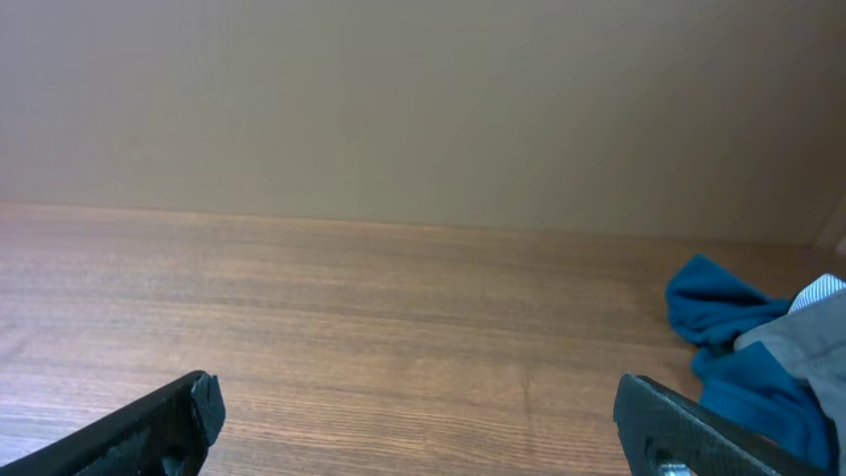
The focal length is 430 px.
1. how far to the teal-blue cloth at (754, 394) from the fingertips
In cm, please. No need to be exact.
34 cm.
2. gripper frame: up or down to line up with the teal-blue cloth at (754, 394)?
Down.
